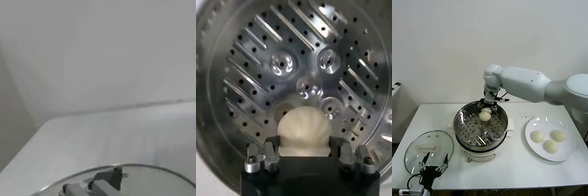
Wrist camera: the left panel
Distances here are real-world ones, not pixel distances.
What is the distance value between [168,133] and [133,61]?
8.33 inches

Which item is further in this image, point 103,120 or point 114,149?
point 103,120

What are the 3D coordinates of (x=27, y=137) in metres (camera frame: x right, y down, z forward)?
(-0.178, 0.104, 0.804)

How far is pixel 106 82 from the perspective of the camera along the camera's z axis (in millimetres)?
710

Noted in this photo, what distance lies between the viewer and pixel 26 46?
0.72 m

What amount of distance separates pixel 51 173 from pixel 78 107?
26.0cm

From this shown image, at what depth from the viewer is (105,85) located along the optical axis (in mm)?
712

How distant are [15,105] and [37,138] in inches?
6.30

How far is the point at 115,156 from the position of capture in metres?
0.51

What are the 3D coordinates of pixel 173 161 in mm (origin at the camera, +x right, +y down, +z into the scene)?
(122, 104, 449)

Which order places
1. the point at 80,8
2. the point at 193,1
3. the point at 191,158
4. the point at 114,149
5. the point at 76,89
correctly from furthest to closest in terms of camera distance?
1. the point at 76,89
2. the point at 80,8
3. the point at 193,1
4. the point at 114,149
5. the point at 191,158

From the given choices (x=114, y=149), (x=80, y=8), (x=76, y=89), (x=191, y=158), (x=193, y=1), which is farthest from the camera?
(x=76, y=89)

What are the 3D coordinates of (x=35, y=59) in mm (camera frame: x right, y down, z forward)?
(-143, -91, 729)

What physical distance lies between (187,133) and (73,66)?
0.33m

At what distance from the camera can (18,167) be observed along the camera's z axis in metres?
0.56

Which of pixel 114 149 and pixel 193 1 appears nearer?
pixel 114 149

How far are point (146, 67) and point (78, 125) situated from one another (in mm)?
207

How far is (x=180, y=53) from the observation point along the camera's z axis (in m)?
0.65

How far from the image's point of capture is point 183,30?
628 mm

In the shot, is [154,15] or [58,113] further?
[58,113]

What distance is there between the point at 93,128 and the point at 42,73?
0.648 ft

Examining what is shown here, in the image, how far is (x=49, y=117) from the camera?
30.38 inches

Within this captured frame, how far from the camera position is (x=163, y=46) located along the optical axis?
0.65 meters
